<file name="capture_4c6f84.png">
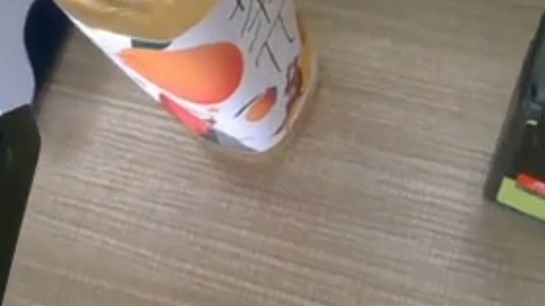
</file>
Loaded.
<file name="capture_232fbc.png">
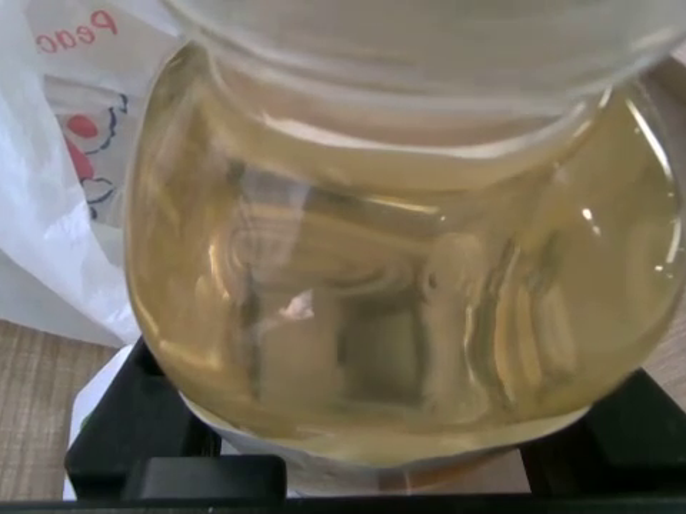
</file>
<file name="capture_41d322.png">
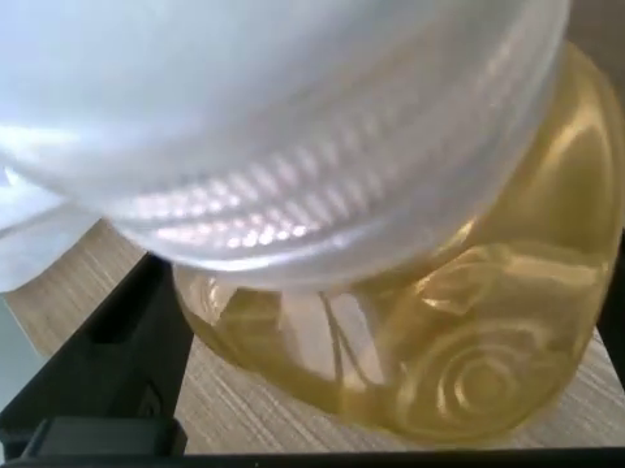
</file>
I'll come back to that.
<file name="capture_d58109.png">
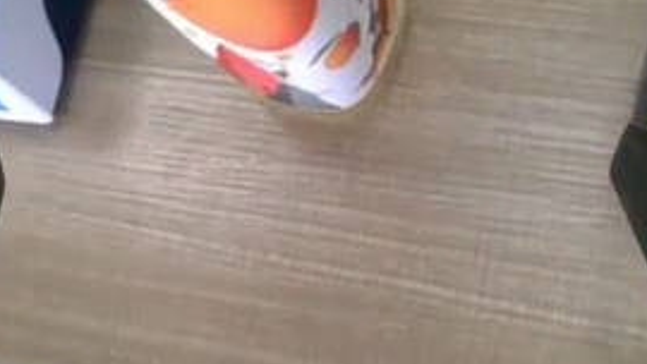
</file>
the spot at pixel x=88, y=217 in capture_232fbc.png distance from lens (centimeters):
17.7
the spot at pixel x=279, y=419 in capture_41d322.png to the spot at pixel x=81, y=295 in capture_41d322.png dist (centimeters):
15.6
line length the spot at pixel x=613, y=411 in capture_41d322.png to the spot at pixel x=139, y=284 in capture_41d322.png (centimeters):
16.6
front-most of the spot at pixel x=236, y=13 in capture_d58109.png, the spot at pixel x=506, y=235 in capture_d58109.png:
spot at pixel x=236, y=13 in capture_d58109.png
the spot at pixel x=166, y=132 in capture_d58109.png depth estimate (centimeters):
31.9
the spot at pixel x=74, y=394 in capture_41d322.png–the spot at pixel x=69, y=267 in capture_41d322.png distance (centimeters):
24.6
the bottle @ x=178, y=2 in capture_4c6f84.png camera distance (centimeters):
17.3
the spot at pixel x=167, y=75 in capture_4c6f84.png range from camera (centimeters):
20.5
